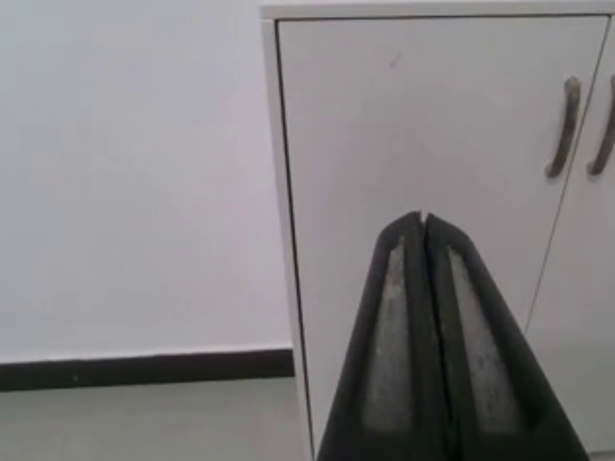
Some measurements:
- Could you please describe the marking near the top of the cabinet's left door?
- A small, faint grey mark
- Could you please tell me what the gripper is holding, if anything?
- Nothing
- What depth does the camera see the white cabinet seen at (588, 198) at? Answer in a sentence.
- The camera is 51.7 cm from the white cabinet seen at (588, 198).
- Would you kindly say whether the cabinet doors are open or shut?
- Shut
- Need to know if the point at (368, 186) is further from the camera than the point at (319, 51). Write 1 for yes and 0 for no.
- 1
- Determine the distance from the white cabinet seen at (588, 198) to the point at (180, 278). Tell me briefly.
- Approximately 59.0 cm.
- How far off is the point at (600, 290) from whoever took this picture? Answer in a sentence.
- It's roughly 59.3 cm from the lens.
